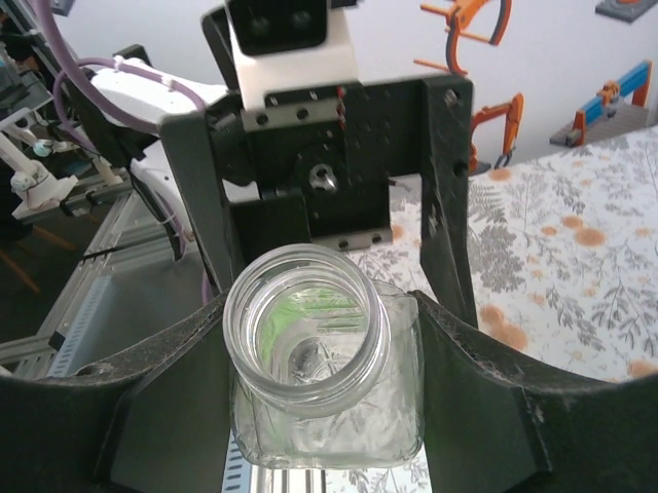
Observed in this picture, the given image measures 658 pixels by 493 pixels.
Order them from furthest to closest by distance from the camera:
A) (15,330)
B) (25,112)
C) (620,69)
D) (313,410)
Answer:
(15,330), (620,69), (25,112), (313,410)

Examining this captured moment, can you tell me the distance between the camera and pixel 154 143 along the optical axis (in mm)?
512

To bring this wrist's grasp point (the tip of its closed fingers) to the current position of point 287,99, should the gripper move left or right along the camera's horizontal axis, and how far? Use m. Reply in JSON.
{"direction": "left", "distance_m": 0.020}

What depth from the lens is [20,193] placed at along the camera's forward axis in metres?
1.198

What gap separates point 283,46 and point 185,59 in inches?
22.79

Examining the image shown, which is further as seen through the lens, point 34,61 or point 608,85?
point 608,85

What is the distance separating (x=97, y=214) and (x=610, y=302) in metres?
1.302

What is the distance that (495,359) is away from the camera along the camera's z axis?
0.083 m

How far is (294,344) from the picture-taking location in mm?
119

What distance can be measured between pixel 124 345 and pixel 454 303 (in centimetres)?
70.8

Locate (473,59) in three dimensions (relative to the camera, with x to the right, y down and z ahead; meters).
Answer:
(0.251, -0.328, 0.708)

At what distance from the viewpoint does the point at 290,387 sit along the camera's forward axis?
0.337ft

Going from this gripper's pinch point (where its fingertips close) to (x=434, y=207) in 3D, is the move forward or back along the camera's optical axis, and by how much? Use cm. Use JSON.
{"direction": "forward", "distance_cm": 4.4}

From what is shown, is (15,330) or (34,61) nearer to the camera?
(34,61)

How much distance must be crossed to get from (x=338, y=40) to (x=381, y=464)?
0.594ft

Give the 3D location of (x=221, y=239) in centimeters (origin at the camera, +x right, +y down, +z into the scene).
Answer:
(-4.9, -0.2, 18.2)

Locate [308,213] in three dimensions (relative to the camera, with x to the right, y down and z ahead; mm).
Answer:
(-12, -18, 226)

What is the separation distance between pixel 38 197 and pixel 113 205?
262mm

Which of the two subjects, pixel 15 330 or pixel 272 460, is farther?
pixel 15 330

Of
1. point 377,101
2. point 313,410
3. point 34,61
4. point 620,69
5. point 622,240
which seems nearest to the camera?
point 313,410

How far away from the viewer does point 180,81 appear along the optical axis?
35.7 centimetres

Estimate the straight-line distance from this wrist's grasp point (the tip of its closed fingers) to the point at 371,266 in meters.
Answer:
0.545

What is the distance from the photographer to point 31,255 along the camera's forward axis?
2772 millimetres

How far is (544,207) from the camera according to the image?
2.206ft

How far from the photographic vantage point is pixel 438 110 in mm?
186

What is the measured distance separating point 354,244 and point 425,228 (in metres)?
0.044

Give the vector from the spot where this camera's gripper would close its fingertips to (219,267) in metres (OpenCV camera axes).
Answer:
(-0.048, -0.009, 0.031)
